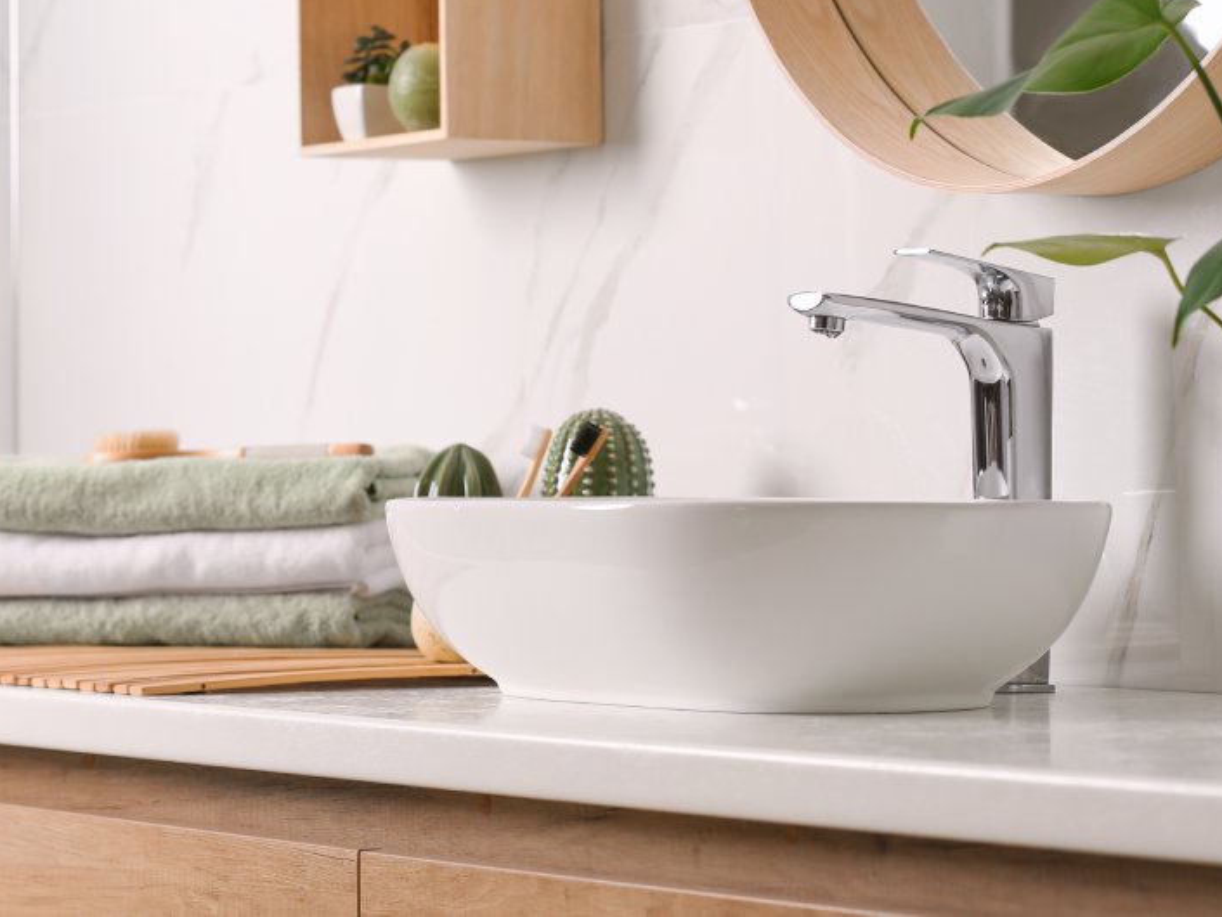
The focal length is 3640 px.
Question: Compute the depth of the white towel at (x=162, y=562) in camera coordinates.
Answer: 2508 millimeters

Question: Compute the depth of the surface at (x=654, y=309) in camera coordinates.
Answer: 2555 millimeters

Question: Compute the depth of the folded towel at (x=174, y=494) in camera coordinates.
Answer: 2518 millimeters

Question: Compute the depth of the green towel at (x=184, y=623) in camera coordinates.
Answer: 2502 millimeters

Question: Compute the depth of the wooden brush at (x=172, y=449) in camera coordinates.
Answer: 2618 millimeters

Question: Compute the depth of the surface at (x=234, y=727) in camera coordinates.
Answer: 2070 millimeters

